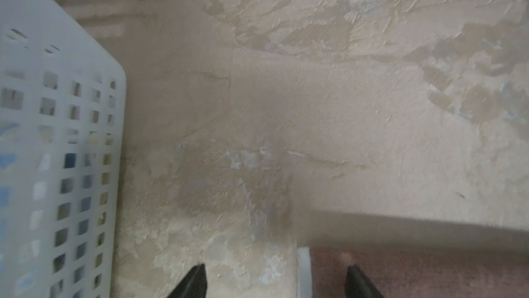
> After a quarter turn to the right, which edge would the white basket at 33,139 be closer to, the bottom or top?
top
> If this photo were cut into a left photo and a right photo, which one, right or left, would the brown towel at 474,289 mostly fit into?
right
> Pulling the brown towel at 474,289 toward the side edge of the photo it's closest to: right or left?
right
